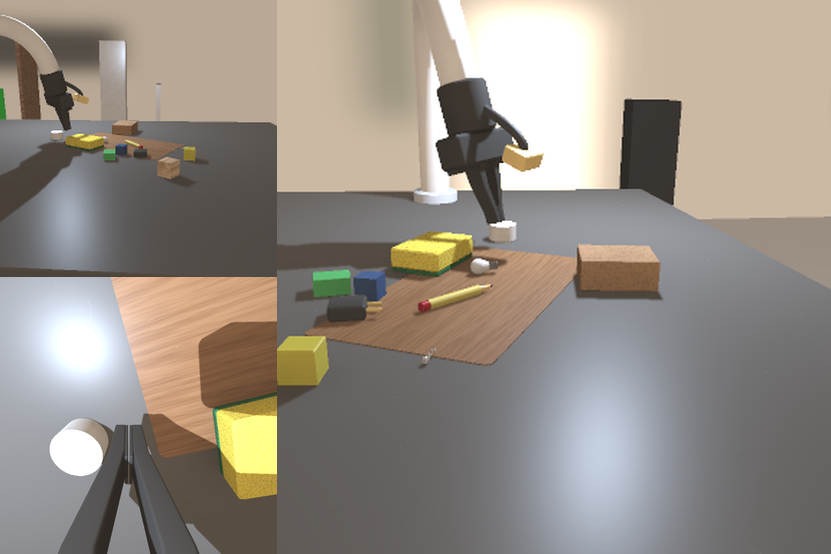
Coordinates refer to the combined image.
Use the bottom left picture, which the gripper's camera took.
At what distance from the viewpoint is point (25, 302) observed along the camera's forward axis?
0.11m

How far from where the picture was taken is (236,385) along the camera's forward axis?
0.418ft

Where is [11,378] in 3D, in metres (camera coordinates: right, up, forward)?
(-0.108, 0.032, 0.126)

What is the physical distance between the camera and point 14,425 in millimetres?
141

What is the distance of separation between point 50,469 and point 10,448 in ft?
0.14

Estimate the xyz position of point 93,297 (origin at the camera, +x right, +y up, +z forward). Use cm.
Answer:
(-3.2, 8.3, 10.7)

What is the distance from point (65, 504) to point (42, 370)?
0.15 m

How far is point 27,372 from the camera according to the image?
0.12m

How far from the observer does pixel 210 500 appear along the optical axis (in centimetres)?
17.0

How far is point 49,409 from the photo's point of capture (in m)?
0.14

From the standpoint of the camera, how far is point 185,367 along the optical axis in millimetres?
123

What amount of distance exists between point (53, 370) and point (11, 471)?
12.2cm

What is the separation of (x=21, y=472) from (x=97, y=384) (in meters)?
0.13

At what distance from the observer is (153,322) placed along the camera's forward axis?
11.2 centimetres

